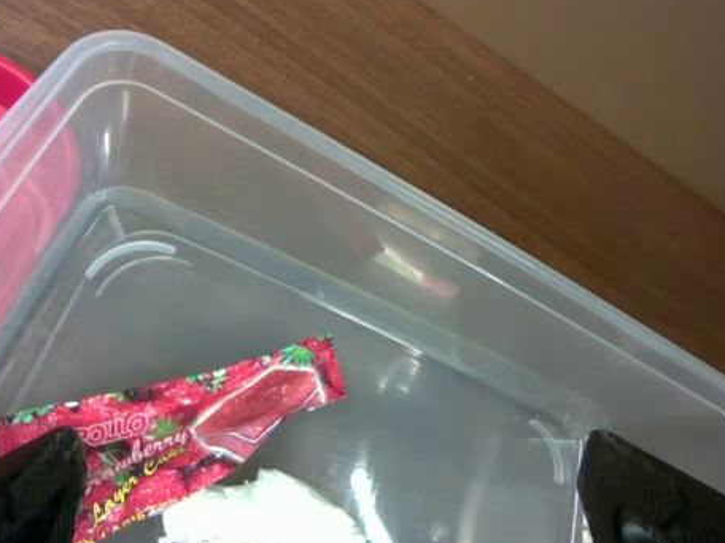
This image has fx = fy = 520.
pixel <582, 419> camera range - 11.9 inches
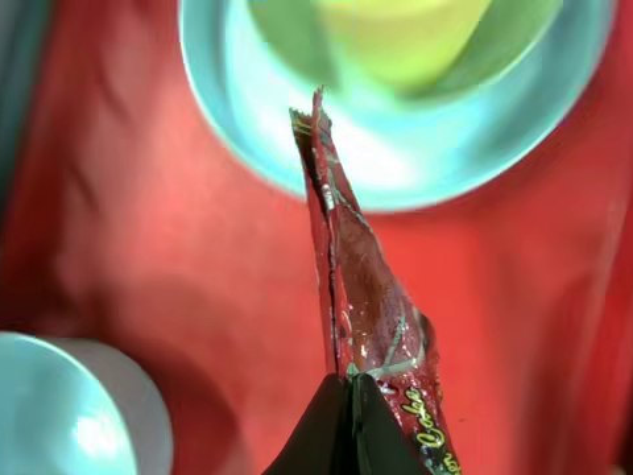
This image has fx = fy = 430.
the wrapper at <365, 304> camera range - 3.8 inches
